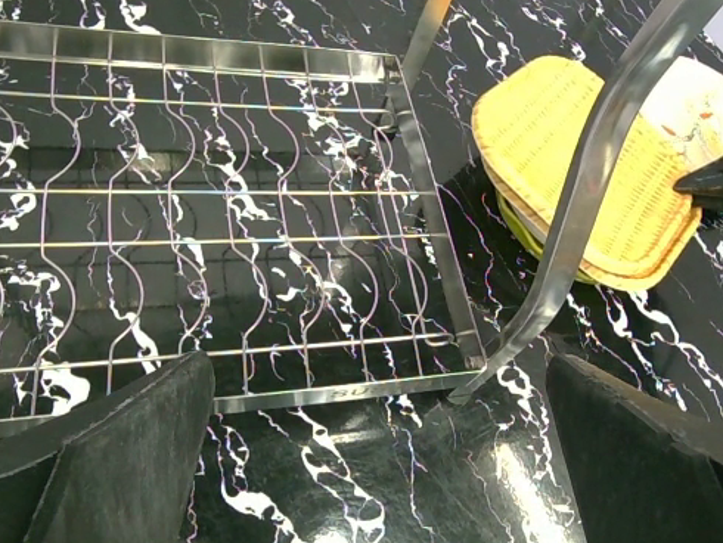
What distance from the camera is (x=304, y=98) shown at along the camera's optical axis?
21.46 inches

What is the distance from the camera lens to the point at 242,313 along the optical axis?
16.73 inches

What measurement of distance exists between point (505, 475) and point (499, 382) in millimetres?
72

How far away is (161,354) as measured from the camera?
0.40 metres

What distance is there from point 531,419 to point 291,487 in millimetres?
190

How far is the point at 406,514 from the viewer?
1.245 ft

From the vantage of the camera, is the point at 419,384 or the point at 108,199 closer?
the point at 419,384

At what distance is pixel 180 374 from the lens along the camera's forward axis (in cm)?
12.7

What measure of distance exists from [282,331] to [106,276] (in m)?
0.13

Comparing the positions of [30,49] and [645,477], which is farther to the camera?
[30,49]

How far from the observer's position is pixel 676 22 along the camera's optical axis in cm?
21.5

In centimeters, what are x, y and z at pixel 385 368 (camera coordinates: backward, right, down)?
(-42.8, 1.9, 7.3)

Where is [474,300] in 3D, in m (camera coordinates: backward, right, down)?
(-0.477, 0.095, 0.024)

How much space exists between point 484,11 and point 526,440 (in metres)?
0.51

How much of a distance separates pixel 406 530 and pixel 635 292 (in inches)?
12.18

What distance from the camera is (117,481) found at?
96mm

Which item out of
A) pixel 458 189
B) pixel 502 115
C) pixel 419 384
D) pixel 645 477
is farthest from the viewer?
pixel 458 189

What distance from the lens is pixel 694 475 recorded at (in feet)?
0.25

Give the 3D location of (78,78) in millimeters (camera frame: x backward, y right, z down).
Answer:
(-496, -235, -160)

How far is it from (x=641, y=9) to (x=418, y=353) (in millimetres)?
636

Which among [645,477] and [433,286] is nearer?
[645,477]

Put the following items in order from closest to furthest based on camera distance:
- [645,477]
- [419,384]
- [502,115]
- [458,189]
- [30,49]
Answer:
[645,477]
[419,384]
[30,49]
[502,115]
[458,189]

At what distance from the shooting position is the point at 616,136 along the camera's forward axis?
0.848 ft
